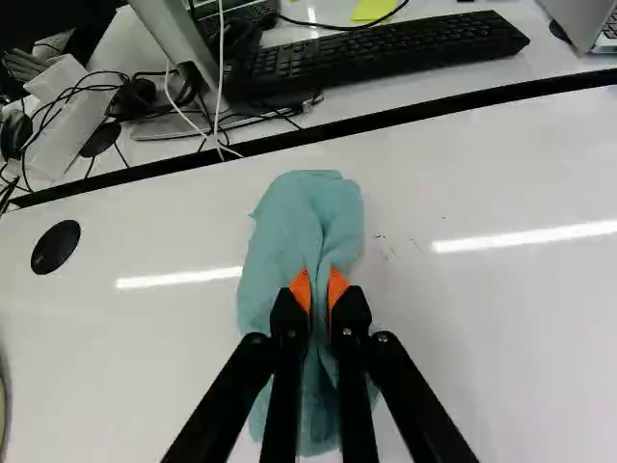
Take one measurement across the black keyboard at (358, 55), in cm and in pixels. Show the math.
True size ≈ 43.6 cm
Edges: (229, 78), (516, 28)
Size in pixels = √((516 - 229)² + (78 - 28)²) = 291 px
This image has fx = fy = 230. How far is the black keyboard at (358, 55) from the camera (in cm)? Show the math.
Depth = focal length · true size / size in pixels = 230 · 43.6 / 291 = 34.5 cm
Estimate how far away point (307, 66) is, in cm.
35.1
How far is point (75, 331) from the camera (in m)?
0.272
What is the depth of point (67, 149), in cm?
39.9
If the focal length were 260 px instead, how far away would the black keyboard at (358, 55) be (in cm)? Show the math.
Depth = focal length · true size / size in pixels = 260 · 43.6 / 291 = 39.0 cm
